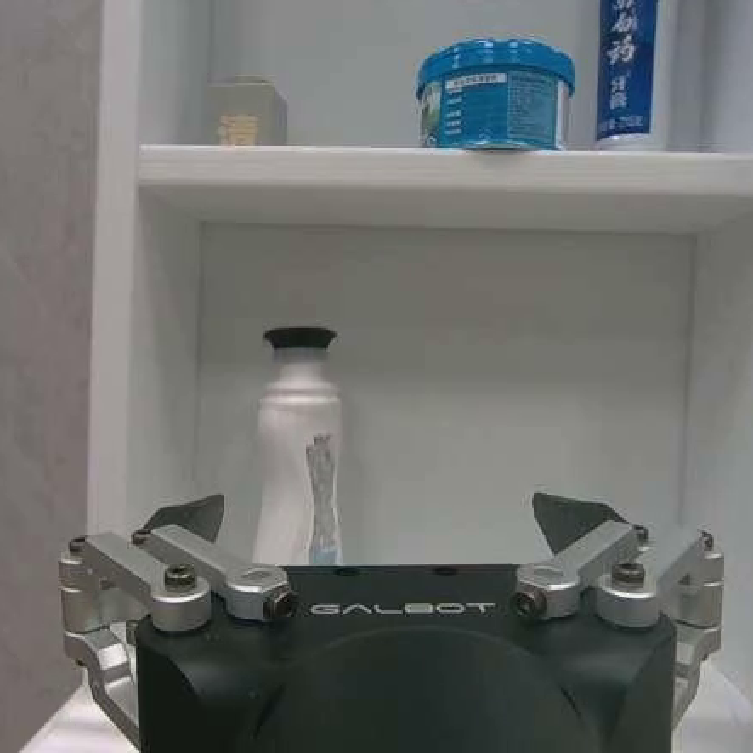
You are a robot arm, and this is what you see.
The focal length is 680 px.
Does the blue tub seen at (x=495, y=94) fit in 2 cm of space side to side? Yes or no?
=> no
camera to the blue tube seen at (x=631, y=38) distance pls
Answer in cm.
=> It's 32.2 cm away.
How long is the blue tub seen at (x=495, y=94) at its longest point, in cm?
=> I'd guess 6.5 cm.
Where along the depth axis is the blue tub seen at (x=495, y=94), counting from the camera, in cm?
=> Around 26.6 cm.
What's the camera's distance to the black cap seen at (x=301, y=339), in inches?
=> Close to 12.3 in.
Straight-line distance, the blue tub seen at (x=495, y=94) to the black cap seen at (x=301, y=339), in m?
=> About 0.133 m apart.
